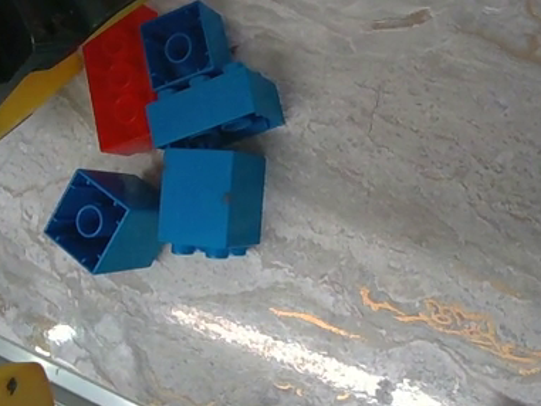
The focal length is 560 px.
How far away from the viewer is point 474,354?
0.209 metres

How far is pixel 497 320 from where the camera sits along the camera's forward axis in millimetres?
206

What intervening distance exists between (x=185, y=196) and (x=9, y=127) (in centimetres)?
9.3

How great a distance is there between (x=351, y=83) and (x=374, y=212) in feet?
0.182

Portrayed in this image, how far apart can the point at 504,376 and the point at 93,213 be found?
0.176 metres

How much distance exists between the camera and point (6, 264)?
12.01 inches

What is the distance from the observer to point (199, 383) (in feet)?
0.843

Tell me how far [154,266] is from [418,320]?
0.409ft

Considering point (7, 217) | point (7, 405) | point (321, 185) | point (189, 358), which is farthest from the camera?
point (7, 217)

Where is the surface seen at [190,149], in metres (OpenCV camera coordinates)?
(-0.031, -0.021, 0.225)

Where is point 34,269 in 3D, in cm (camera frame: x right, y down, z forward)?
(-12.0, 3.4, 29.7)

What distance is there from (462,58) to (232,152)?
9.9 cm

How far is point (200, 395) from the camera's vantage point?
0.841 feet

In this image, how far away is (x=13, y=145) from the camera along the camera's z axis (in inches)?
12.02

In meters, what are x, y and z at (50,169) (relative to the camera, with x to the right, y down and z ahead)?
(-0.113, -0.018, 0.295)

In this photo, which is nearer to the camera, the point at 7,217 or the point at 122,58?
the point at 122,58

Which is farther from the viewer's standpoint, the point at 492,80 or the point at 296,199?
the point at 296,199

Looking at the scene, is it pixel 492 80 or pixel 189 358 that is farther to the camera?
pixel 189 358

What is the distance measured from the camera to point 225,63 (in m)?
0.243

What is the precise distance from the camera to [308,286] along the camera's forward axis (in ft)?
0.777

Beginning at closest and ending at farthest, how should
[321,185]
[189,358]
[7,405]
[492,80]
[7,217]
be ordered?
[7,405]
[492,80]
[321,185]
[189,358]
[7,217]

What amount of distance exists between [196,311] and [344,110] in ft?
0.370

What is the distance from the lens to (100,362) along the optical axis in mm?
279
